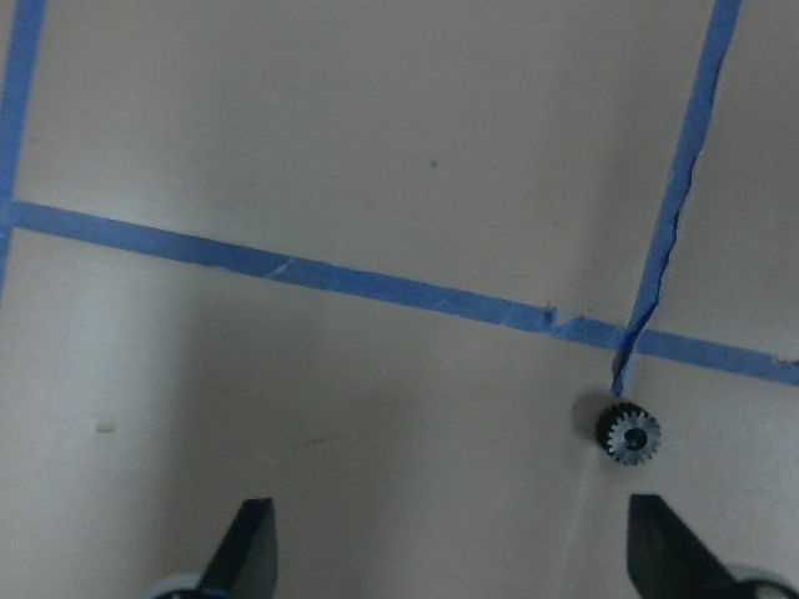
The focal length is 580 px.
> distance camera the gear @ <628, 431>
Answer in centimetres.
22.3 centimetres
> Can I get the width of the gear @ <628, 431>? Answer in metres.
0.023 metres
